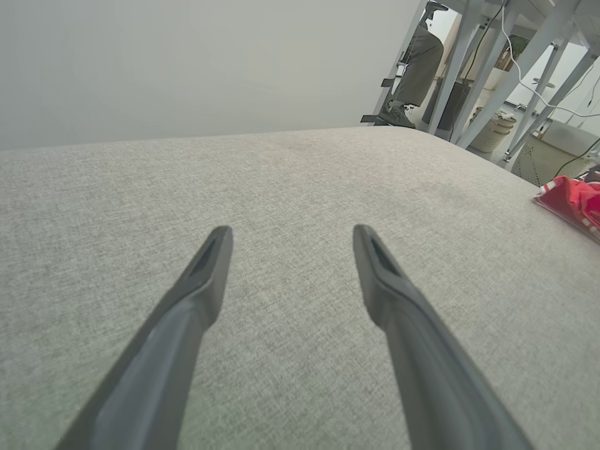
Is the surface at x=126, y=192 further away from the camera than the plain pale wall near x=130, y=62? no
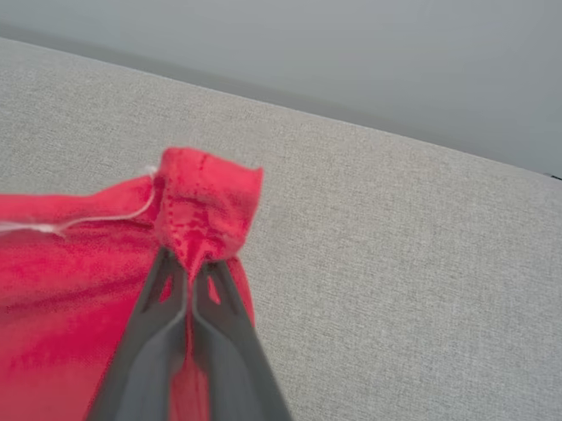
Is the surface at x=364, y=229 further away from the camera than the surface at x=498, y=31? no
